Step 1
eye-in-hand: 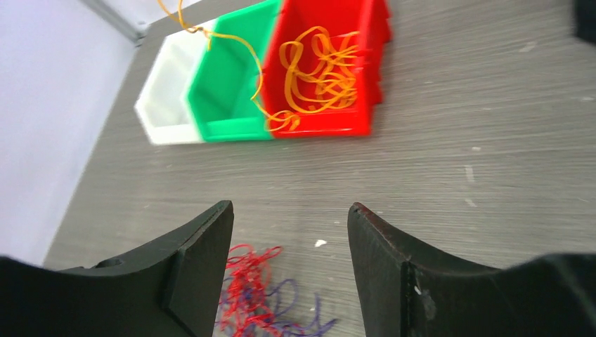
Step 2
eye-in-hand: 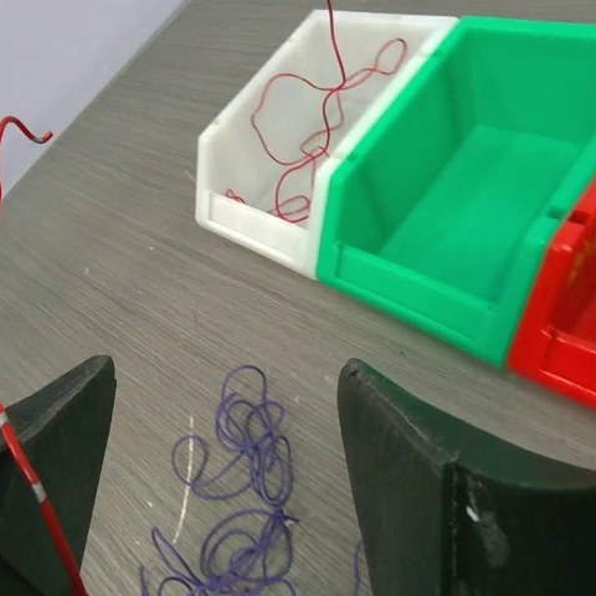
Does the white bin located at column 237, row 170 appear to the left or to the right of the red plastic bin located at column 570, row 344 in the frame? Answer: left
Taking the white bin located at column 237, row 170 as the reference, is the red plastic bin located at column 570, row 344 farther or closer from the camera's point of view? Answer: closer
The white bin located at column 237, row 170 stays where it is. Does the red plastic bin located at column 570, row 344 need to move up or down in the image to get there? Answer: up
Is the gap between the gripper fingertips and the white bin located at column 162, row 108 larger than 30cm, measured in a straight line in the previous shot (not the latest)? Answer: yes
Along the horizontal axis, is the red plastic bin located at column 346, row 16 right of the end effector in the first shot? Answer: yes
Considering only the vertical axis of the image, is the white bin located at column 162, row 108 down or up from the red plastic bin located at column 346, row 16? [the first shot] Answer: down
